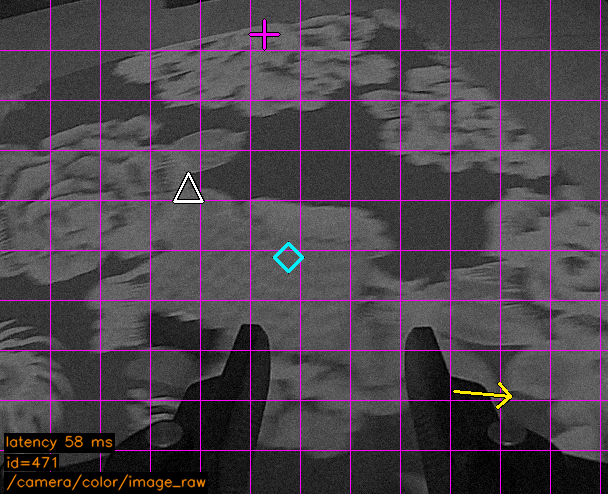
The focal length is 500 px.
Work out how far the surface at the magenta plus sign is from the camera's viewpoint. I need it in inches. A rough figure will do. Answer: 13 in
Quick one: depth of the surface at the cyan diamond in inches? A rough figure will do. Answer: 8 in
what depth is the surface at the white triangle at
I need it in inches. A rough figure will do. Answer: 9 in
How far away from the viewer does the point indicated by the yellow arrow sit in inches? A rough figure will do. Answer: 7 in
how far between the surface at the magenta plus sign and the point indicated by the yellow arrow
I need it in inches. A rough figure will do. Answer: 11 in
